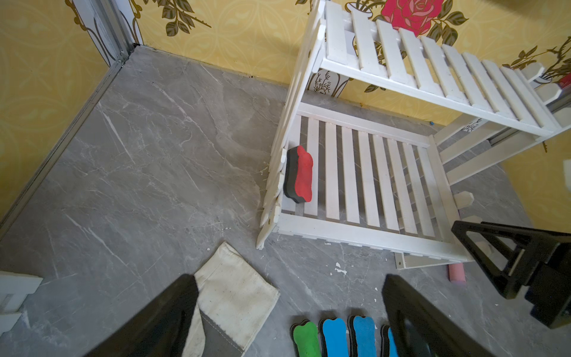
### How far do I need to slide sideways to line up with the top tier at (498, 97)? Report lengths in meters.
0.214 right

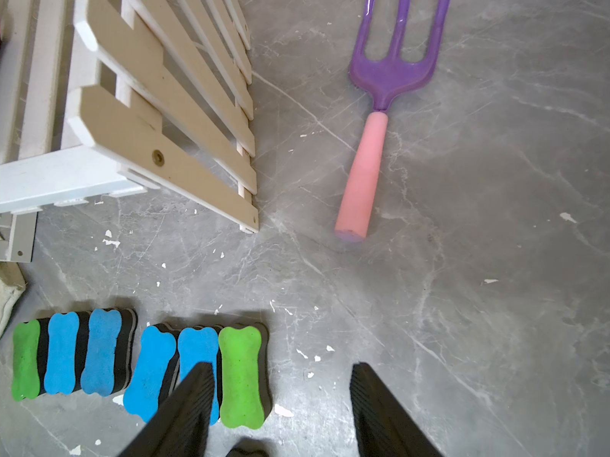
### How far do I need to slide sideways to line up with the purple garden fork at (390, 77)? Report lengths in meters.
0.097 right

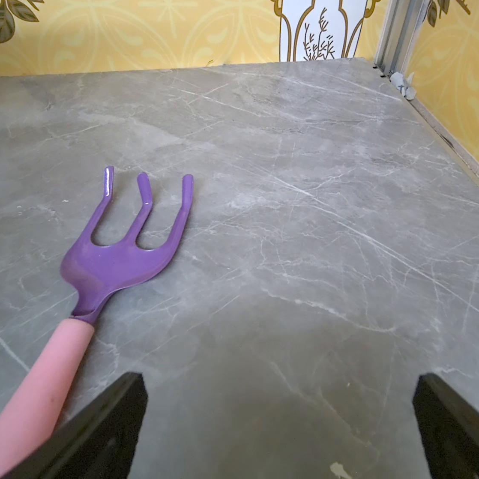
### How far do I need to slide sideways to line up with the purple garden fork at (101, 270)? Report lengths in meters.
0.112 left

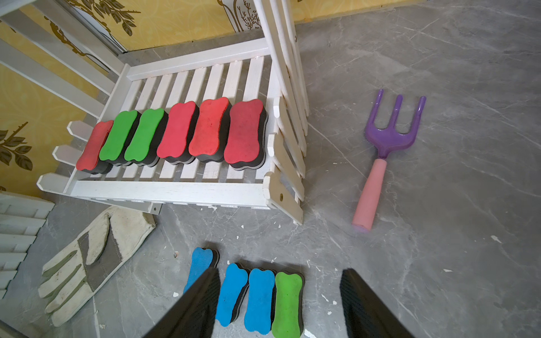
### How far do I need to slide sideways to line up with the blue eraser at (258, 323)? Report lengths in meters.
0.025 left

